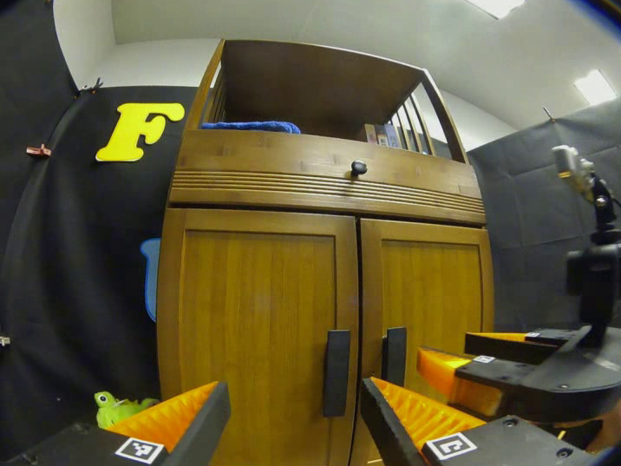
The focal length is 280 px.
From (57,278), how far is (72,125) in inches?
26.02

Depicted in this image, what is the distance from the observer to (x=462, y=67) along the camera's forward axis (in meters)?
1.51

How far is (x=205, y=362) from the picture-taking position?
32.1cm

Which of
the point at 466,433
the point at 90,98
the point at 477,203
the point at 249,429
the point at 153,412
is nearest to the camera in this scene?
the point at 466,433

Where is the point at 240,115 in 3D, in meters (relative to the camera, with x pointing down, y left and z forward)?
(-0.462, 0.231, 0.859)

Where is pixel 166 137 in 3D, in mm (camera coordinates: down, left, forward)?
(-399, 505, 843)

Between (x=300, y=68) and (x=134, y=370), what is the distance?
3.772 feet

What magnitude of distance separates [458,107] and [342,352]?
7.315ft

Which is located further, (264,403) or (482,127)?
(482,127)

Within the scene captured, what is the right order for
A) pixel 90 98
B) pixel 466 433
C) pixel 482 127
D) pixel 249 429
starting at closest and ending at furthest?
pixel 466 433, pixel 249 429, pixel 90 98, pixel 482 127

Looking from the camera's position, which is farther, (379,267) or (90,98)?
(90,98)

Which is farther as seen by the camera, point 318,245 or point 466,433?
point 318,245

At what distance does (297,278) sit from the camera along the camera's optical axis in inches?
15.21

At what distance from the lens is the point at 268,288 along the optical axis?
0.37 m

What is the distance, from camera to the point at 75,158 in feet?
2.23

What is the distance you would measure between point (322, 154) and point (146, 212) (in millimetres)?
622

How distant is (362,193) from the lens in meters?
0.44

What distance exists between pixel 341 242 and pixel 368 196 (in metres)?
0.10

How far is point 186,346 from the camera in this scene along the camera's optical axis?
319mm

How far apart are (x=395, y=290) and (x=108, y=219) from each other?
32.68 inches

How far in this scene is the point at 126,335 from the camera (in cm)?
64.8

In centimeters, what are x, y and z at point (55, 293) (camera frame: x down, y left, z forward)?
(19.7, 78.4, 56.4)

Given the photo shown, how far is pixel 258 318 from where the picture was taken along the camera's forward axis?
0.36 metres
